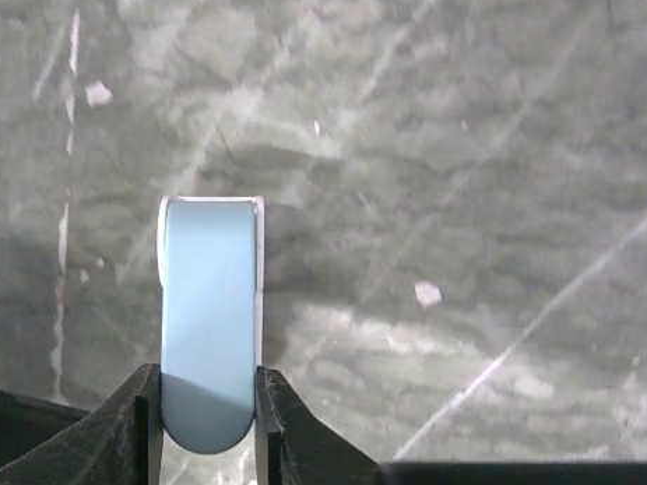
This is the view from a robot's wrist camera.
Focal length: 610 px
How far should I advance the hand so its fingertips are level with the stapler at (x=207, y=301)? (in centimetres) Answer in JSON.
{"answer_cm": 0.7}
